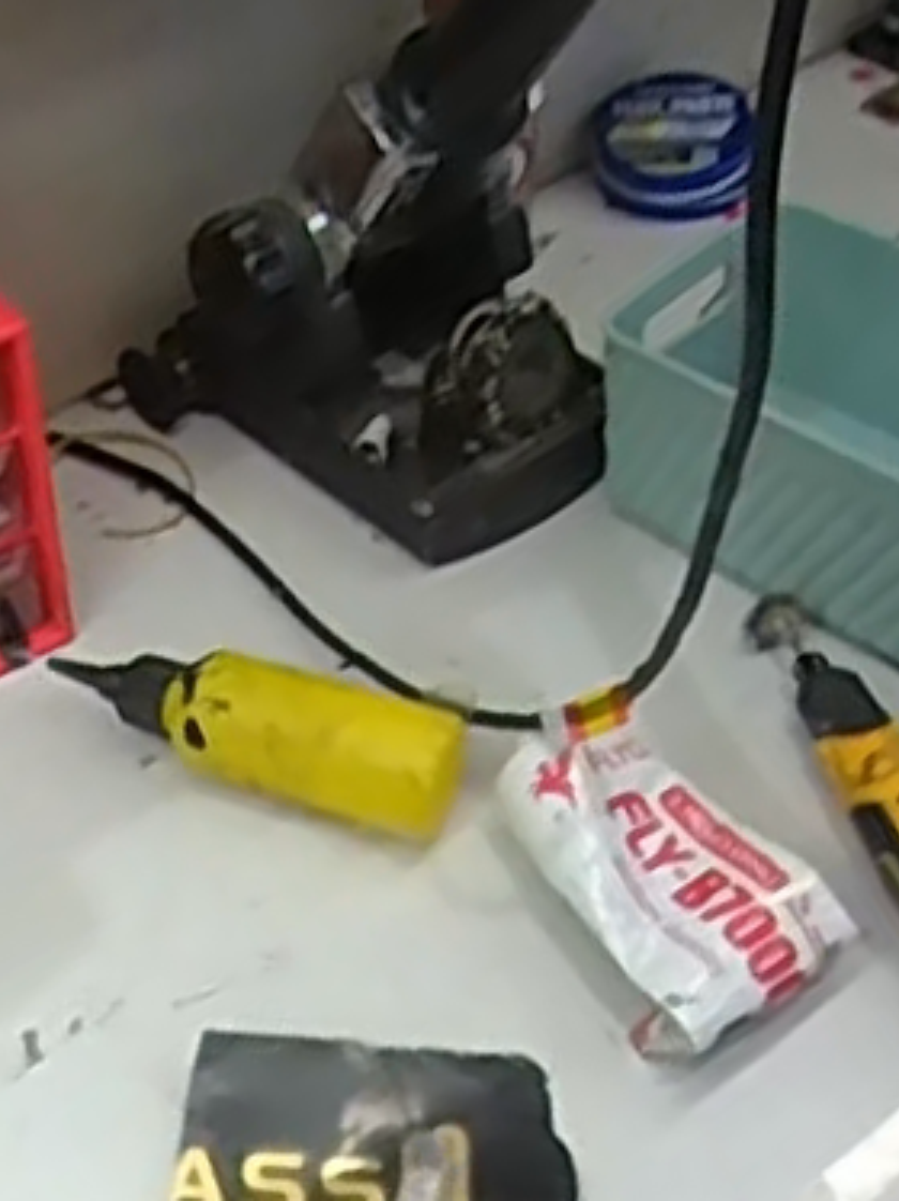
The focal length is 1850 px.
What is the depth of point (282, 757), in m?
0.508
